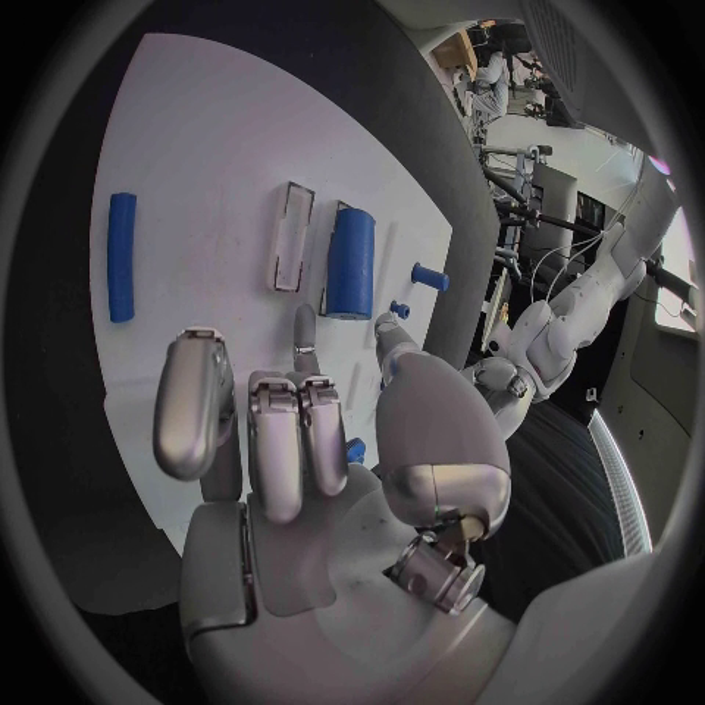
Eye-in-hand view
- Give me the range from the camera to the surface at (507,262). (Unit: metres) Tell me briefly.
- Roughly 1.008m.
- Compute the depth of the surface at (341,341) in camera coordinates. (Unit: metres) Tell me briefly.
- Roughly 0.189m from the viewpoint.
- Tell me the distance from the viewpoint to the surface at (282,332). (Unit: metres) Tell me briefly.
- Maybe 0.145m.
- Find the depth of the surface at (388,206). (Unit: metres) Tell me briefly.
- Estimated at 0.169m.
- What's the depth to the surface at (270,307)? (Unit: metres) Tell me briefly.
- 0.132m or so.
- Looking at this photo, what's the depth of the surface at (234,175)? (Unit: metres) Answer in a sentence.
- That's 0.086m.
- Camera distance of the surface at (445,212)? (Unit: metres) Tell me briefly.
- Somewhere near 0.247m.
